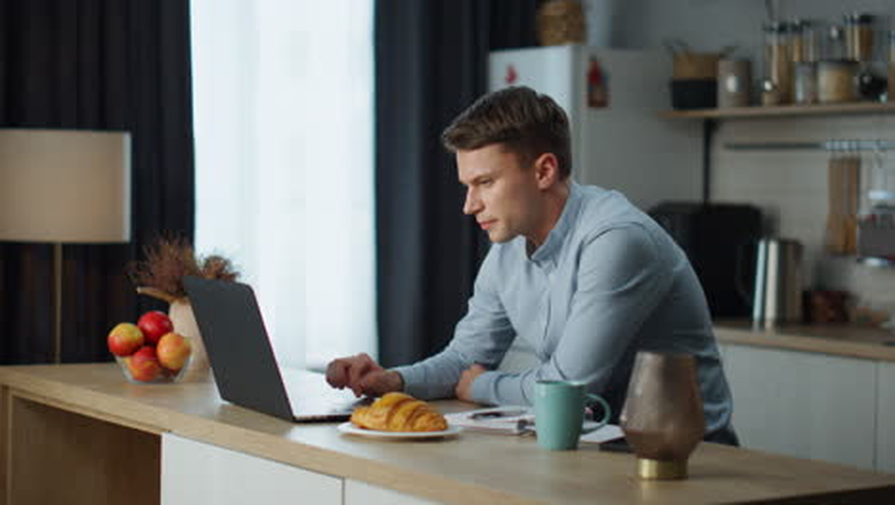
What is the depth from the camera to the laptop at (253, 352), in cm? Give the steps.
Edge pixels: (188, 276), (331, 421)
Physical size across the view ≈ 36.7 cm
Apparent size = √((331 - 188)² + (421 - 276)²) = 204 px
Focal length ≈ 1360 px
Depth = focal length × physical size / apparent size = 1360 × 36.7 / 204 = 244.7 cm
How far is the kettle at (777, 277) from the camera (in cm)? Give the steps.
Edge pixels: (776, 237), (774, 328)
Physical size across the view ≈ 32.2 cm
Apparent size = √((776 - 774)² + (328 - 237)²) = 91 px
Depth = focal length × physical size / apparent size = 1360 × 32.2 / 91 = 481.2 cm
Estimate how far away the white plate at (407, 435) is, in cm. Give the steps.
Edge pixels: (339, 430), (461, 432)
Physical size across the view ≈ 19.1 cm
Apparent size = √((461 - 339)² + (432 - 430)²) = 122 px
Depth = focal length × physical size / apparent size = 1360 × 19.1 / 122 = 212.9 cm
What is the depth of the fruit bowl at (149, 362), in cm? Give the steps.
Edge pixels: (116, 360), (191, 352)
Physical size across the view ≈ 16.1 cm
Apparent size = √((191 - 116)² + (360 - 352)²) = 75 px
Depth = focal length × physical size / apparent size = 1360 × 16.1 / 75 = 291.9 cm
